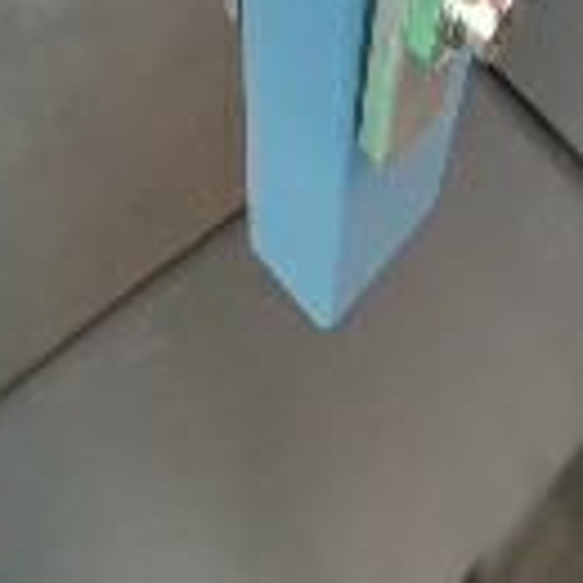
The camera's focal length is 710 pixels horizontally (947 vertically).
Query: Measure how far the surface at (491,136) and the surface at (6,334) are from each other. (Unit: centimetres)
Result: I get 31.7 cm.
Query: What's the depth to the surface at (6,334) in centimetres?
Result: About 38.5 cm.
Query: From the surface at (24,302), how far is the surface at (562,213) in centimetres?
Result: approx 32.6 cm
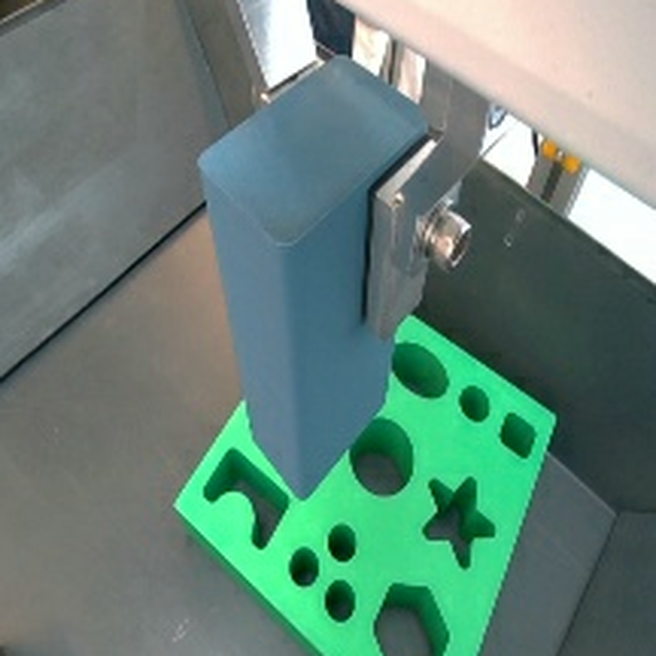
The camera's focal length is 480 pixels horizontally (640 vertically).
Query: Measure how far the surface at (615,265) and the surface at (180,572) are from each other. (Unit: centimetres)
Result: I get 37.7 cm.
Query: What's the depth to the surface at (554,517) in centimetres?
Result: About 41.7 cm.
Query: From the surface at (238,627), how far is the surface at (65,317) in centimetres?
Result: approx 29.9 cm
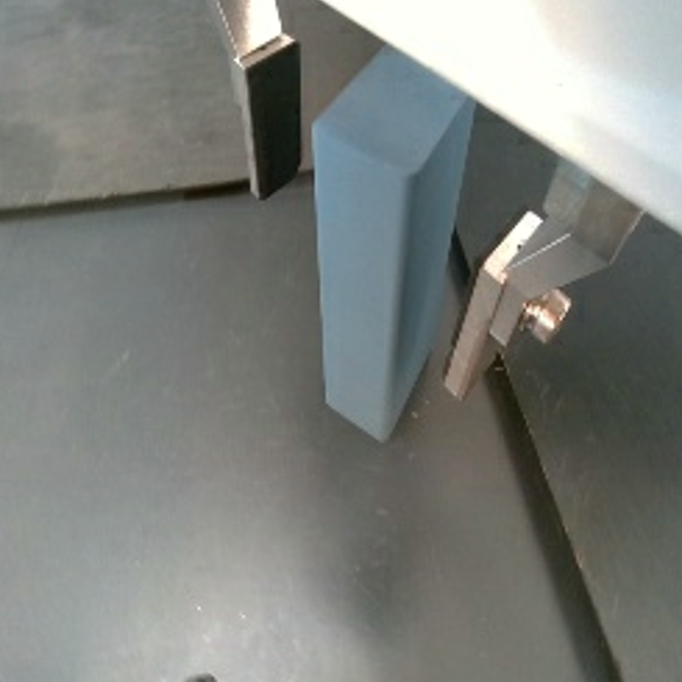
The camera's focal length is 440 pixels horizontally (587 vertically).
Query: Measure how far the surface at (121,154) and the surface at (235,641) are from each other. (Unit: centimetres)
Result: I get 21.4 cm.
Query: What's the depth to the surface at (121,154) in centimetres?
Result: About 25.4 cm.
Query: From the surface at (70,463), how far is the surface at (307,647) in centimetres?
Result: approx 11.5 cm
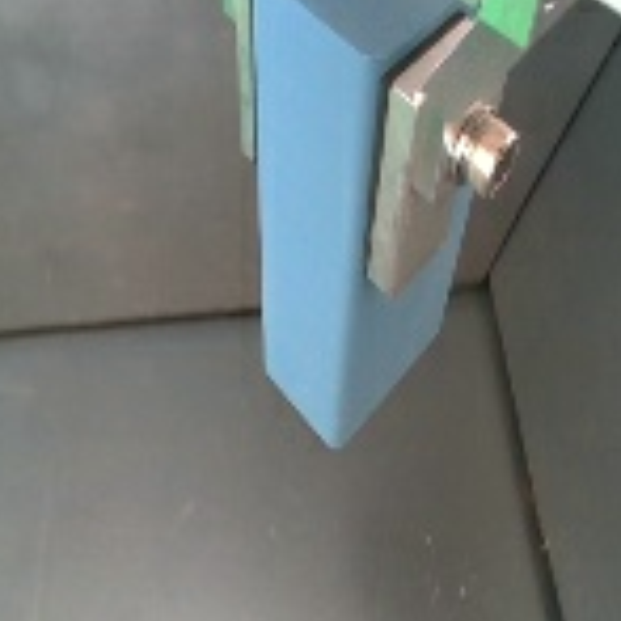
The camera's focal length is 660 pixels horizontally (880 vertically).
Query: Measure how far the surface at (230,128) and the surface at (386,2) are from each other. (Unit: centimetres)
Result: I get 25.7 cm.
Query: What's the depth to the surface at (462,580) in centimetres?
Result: About 31.6 cm.
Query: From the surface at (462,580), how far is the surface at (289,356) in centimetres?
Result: approx 17.6 cm
